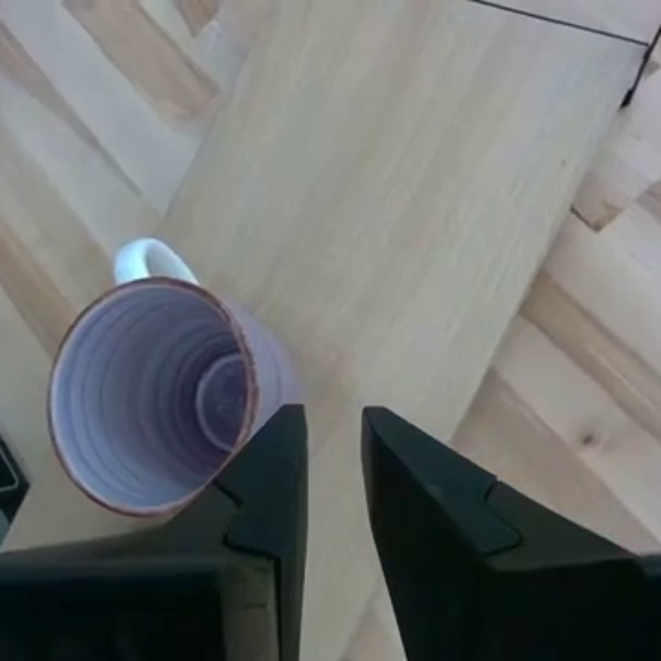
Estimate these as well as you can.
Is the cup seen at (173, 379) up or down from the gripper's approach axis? down
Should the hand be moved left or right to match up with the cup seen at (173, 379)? left
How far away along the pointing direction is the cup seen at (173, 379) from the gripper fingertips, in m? 0.168
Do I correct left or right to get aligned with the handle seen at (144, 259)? left
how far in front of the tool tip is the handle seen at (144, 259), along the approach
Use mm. 152
